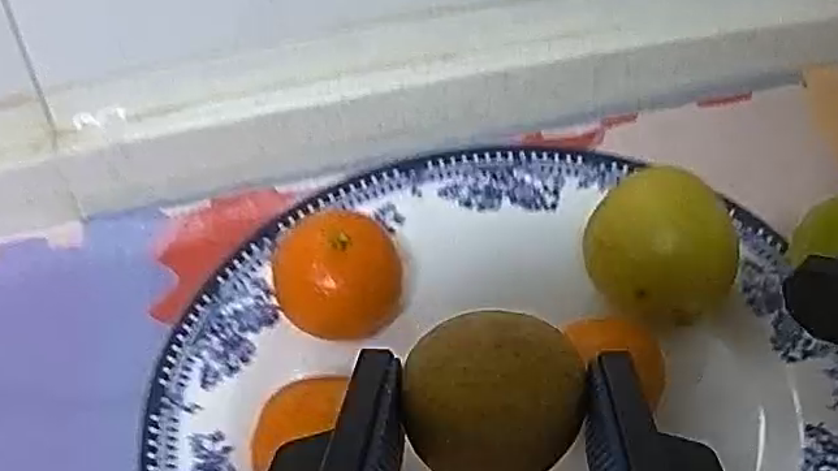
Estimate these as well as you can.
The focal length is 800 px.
If the image were spun half a turn in its own plane, would the orange at x=332, y=264 lie to the right or left of the yellowish fruit at x=657, y=241?
a: right
b: left
Answer: a
To narrow the gap between the orange at x=332, y=264 and the yellowish fruit at x=657, y=241 by nudging only the yellowish fruit at x=657, y=241, which side of the yellowish fruit at x=657, y=241 do you touch, right or left, in the camera's view?
a: left
b: right
Answer: b
